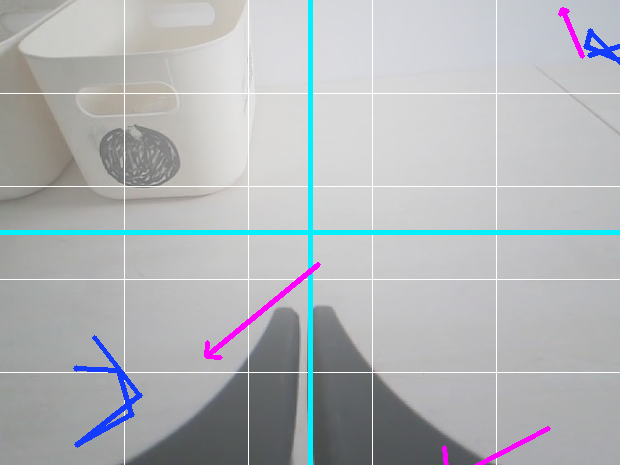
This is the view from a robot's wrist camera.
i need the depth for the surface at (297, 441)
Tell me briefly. From where the picture was taken, the surface at (297, 441) is about 26.0cm away.
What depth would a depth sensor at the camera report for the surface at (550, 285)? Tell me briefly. Along the camera's viewing axis, the surface at (550, 285) is 34.4cm out.
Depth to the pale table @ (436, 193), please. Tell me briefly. Along the camera's viewing axis, the pale table @ (436, 193) is 44.0cm out.
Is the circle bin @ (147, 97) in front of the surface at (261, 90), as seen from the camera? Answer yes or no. Yes.
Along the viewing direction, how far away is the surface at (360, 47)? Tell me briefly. The range from the camera to the surface at (360, 47) is 64.3cm.
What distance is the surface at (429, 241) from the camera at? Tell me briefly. Looking through the camera, the surface at (429, 241) is about 38.8cm away.
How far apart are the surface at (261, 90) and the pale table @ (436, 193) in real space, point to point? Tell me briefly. The real-world distance between the surface at (261, 90) and the pale table @ (436, 193) is approximately 32.2cm.
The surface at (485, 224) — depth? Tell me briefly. In this image, the depth of the surface at (485, 224) is roughly 40.2cm.
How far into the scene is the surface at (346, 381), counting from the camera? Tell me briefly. In this image, the depth of the surface at (346, 381) is roughly 8.2cm.
